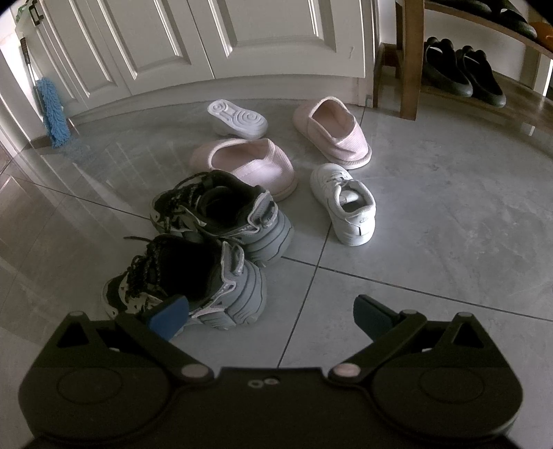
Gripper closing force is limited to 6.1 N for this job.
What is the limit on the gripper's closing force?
6.1 N
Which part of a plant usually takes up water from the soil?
The roots
Depth of the surface at 318,300 from the viewer (cm)? Digits only.
30.5
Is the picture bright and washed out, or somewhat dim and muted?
Somewhat dim and muted
What distance is the surface at 395,257 from the camera at (cm)? Digits only.
31.5
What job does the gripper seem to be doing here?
Probably picking up or tidying shoes
Find the distance between the upright white sneaker @ 346,204 and the camera. Give it in cm. Digits only.
32.0
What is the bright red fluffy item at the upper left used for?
The fluffy item is blue, not red
